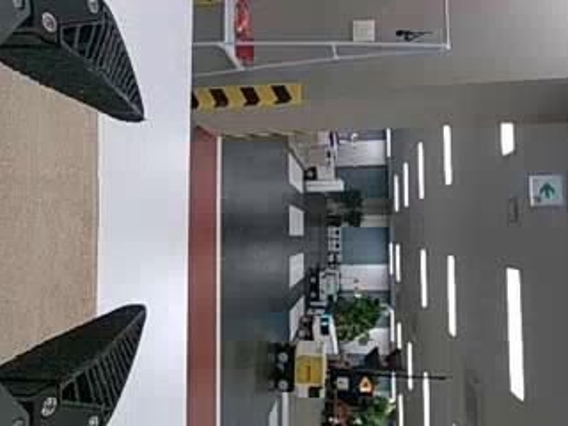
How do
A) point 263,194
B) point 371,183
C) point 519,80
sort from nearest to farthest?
1. point 519,80
2. point 263,194
3. point 371,183

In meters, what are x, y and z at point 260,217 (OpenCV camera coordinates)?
(-0.293, 0.054, 4.815)

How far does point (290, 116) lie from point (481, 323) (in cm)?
388.5

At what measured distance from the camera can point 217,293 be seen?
3.31 metres

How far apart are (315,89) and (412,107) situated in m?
0.65

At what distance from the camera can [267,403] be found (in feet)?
16.03

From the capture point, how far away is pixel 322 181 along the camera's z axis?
30.382 ft

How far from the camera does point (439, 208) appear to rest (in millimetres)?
6985

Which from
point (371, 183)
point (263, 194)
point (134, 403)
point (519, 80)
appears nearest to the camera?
point (134, 403)

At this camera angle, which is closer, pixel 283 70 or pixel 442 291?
pixel 283 70

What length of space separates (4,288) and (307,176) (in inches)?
362.29

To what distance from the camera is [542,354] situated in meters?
3.23

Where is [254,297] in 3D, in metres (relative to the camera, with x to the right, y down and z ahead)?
(-0.336, 0.977, 4.490)

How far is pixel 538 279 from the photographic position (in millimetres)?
3280

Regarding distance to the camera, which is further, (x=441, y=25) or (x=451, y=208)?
(x=451, y=208)

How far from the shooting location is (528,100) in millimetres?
2255

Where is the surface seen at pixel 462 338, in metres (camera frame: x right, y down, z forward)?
(2.667, 1.870, 5.659)

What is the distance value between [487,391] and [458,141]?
11.338 ft

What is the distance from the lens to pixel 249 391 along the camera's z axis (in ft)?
13.66

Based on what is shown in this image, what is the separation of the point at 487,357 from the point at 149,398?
5086 millimetres

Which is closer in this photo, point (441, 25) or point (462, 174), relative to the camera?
point (441, 25)

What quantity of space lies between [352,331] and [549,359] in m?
5.91

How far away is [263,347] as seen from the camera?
15.732 ft
